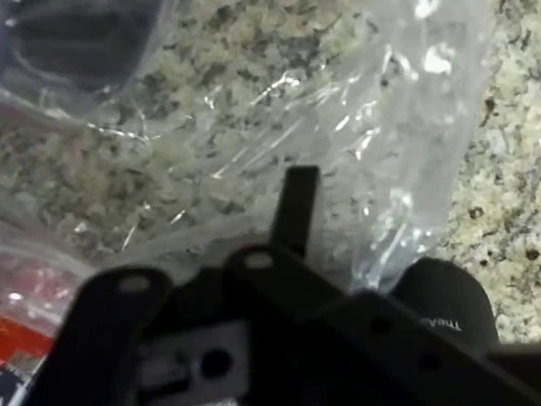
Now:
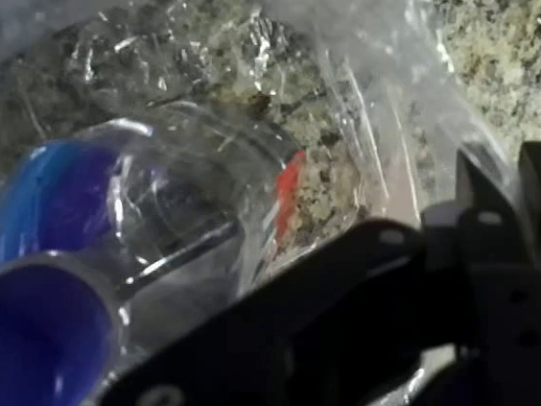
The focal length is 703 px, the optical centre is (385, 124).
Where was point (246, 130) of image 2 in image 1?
out of view
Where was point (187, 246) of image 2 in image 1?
out of view
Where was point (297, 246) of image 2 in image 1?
out of view
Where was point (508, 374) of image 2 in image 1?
on the gripper
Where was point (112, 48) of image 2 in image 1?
out of view
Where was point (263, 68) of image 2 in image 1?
out of view
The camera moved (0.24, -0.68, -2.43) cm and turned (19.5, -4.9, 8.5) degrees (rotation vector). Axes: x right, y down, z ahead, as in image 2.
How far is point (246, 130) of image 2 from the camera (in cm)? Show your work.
Same point in image 1: out of view, so can't triangulate
Depth: about 28.8 cm
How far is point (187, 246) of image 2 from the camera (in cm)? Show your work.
Same point in image 1: out of view, so can't triangulate
Depth: about 18.1 cm
